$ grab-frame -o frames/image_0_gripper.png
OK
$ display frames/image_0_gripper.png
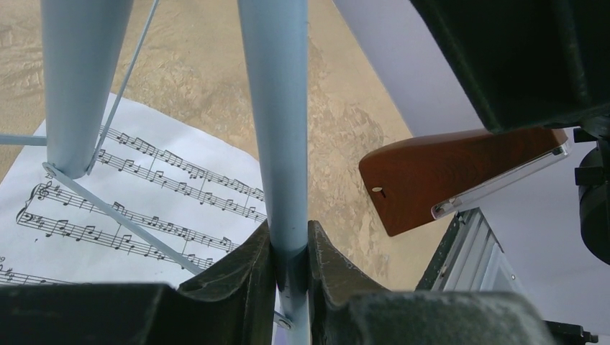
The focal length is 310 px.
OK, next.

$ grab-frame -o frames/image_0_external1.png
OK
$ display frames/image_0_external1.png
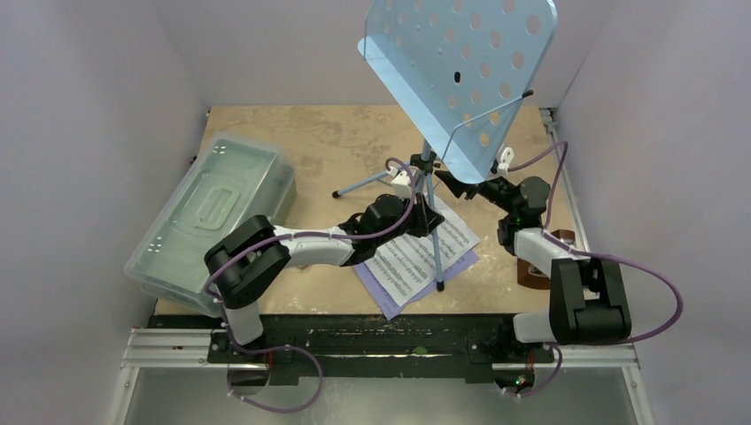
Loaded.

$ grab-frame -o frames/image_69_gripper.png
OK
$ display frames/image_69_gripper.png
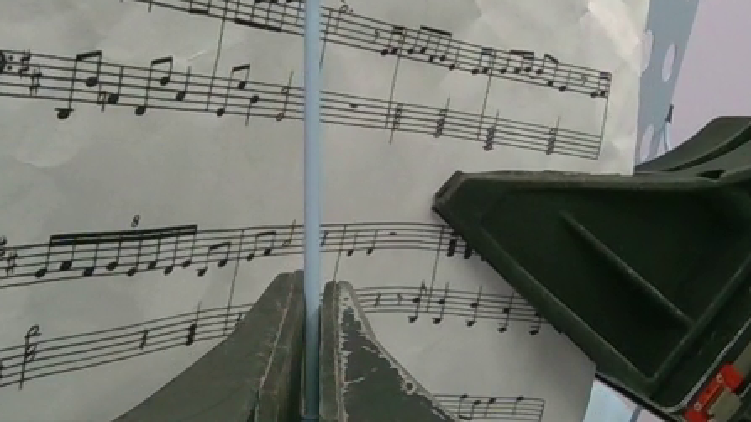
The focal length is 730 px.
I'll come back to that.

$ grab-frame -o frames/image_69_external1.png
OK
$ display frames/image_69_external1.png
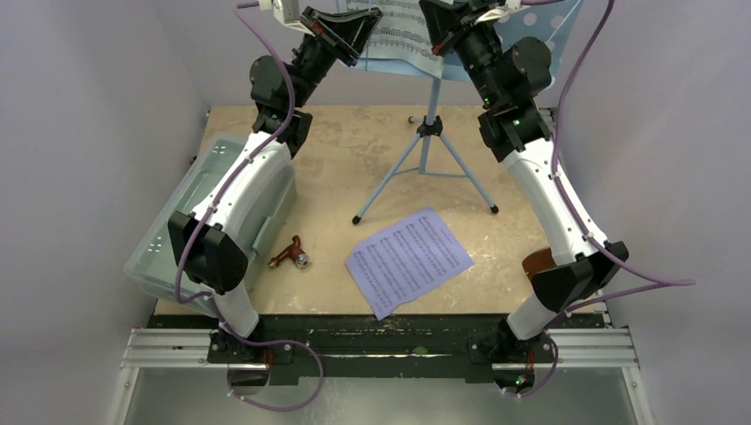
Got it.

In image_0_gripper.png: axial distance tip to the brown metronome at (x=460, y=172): 0.136 m.
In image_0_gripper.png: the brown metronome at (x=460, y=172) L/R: Right.
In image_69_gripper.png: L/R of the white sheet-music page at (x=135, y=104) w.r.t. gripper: Left.
